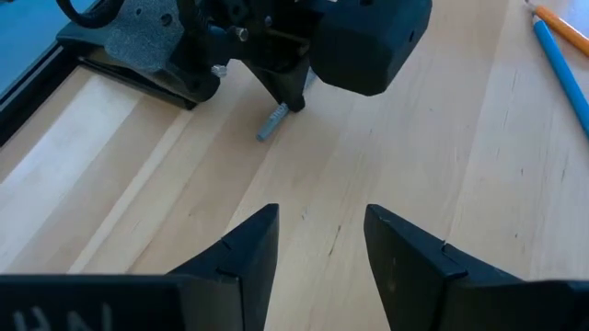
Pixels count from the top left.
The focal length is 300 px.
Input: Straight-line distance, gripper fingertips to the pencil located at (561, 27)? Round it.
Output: around 11 inches
